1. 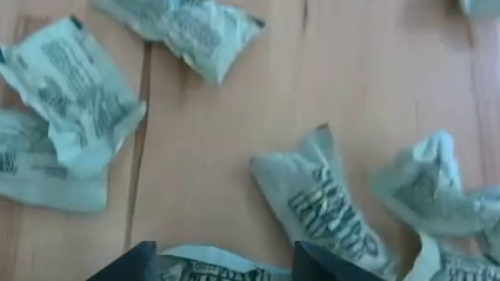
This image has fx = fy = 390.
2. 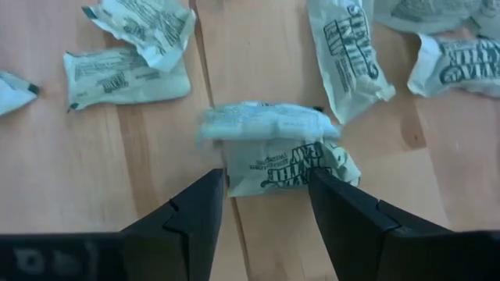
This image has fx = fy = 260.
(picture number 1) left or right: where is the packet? Left.
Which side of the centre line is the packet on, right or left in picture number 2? Right.
